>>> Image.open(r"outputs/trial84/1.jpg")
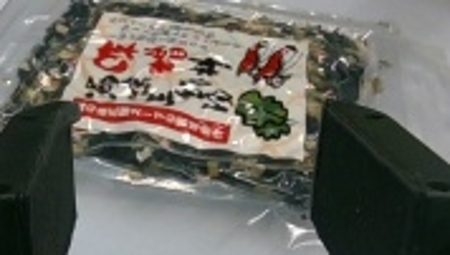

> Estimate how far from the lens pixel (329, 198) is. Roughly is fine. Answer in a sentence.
From where the picture was taken, pixel (329, 198) is about 104 millimetres away.
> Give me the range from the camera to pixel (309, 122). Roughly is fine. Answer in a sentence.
As far as I can tell, pixel (309, 122) is 272 millimetres from the camera.
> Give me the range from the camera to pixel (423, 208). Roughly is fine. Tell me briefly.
The photo places pixel (423, 208) at a depth of 79 millimetres.
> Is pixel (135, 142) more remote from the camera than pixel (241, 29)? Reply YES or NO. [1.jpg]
NO.
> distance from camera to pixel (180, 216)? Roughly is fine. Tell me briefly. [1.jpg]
Along the camera's viewing axis, pixel (180, 216) is 241 millimetres out.
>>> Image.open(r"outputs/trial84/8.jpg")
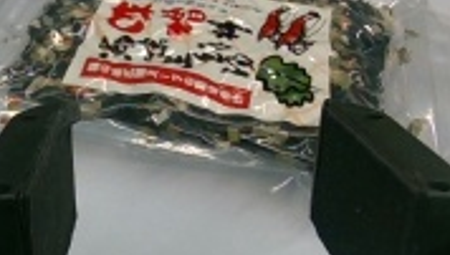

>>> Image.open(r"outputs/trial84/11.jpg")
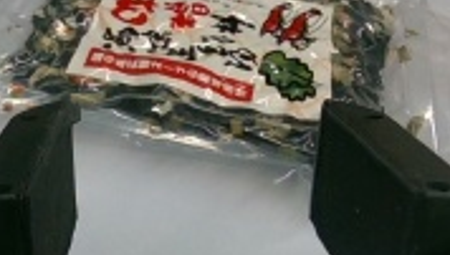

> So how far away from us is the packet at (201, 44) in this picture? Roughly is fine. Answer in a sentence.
The camera sees the packet at (201, 44) at a depth of 270 millimetres.
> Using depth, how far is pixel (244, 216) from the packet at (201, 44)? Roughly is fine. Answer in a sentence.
Measured in 3D, the distance from pixel (244, 216) to the packet at (201, 44) is 91 millimetres.
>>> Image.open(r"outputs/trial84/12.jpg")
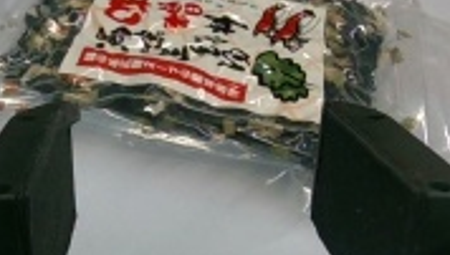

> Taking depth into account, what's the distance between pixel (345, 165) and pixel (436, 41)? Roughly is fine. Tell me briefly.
The straight-line distance between pixel (345, 165) and pixel (436, 41) is 229 millimetres.
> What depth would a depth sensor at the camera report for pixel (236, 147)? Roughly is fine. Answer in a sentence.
From where the picture was taken, pixel (236, 147) is about 228 millimetres away.
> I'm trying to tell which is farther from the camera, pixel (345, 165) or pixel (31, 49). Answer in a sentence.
Of pixel (345, 165) and pixel (31, 49), the one sitting further away is pixel (31, 49).
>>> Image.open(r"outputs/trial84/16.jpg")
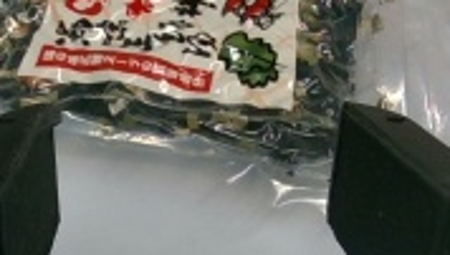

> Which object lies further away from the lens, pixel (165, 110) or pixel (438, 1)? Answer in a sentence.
Of the pair pixel (165, 110) and pixel (438, 1), the one farther out is pixel (438, 1).
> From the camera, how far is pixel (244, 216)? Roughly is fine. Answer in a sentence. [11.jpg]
The estimated depth of pixel (244, 216) from the camera is 223 millimetres.
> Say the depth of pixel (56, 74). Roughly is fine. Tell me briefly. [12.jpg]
The camera sees pixel (56, 74) at a depth of 242 millimetres.
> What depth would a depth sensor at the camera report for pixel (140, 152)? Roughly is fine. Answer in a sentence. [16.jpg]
The estimated depth of pixel (140, 152) from the camera is 230 millimetres.
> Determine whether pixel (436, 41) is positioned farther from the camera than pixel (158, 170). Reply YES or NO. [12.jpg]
YES.
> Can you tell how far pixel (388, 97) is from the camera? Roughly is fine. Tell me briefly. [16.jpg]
Pixel (388, 97) lies at roughly 245 millimetres from the camera.
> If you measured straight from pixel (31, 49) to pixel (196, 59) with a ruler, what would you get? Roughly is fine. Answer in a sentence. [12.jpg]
The segment joining pixel (31, 49) and pixel (196, 59) has a length of 77 millimetres.
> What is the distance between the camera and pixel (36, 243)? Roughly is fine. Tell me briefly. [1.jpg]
The range from the camera to pixel (36, 243) is 79 millimetres.
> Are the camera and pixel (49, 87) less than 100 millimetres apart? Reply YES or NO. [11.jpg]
NO.
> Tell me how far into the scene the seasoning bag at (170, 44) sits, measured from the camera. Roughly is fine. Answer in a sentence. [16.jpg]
The camera is separated from the seasoning bag at (170, 44) by 250 millimetres.
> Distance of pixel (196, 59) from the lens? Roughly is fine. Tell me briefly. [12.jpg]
Along the camera's viewing axis, pixel (196, 59) is 260 millimetres out.
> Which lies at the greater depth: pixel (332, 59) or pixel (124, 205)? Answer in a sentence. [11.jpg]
Between pixel (332, 59) and pixel (124, 205), the one lying at greater depth is pixel (332, 59).
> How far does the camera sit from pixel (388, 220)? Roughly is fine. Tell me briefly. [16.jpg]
The camera depth at pixel (388, 220) is 92 millimetres.
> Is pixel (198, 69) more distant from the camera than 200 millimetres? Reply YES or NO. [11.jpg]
YES.
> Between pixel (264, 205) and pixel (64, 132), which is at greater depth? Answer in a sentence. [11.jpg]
Between pixel (264, 205) and pixel (64, 132), the one lying at greater depth is pixel (264, 205).
